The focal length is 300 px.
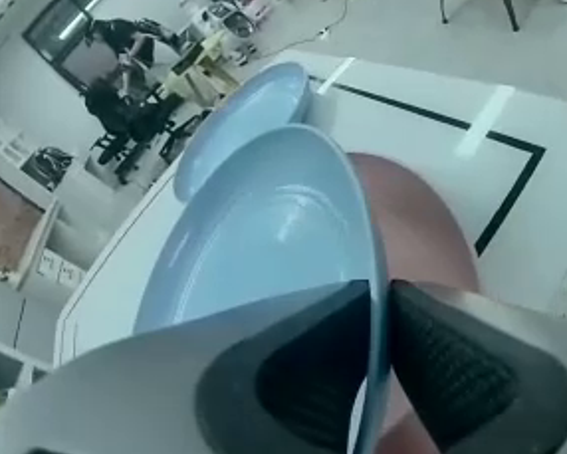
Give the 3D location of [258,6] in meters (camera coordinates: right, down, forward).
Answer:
(-0.635, -3.572, 4.271)

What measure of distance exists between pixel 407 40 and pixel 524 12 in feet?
2.666

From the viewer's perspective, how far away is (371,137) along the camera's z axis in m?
0.276

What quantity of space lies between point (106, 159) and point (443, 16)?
187.87 inches

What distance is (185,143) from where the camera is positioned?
337.7cm

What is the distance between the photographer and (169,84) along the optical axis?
6.348 feet

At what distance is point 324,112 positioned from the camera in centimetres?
34.7

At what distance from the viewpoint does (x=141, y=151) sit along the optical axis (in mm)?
4701

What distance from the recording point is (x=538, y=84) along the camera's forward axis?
88.5cm

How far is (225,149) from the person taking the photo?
18.86 inches

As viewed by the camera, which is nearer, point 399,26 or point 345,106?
point 345,106

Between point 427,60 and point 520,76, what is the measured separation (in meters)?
0.623

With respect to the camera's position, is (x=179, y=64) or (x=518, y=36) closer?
(x=518, y=36)

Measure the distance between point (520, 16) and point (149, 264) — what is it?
77.70 inches

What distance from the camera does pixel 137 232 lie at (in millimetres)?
561

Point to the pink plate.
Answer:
[421,225]

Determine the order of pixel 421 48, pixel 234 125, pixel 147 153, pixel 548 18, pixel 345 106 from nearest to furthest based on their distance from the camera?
pixel 345 106, pixel 234 125, pixel 548 18, pixel 421 48, pixel 147 153

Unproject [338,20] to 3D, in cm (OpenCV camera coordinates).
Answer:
(45.4, -206.5, 254.9)
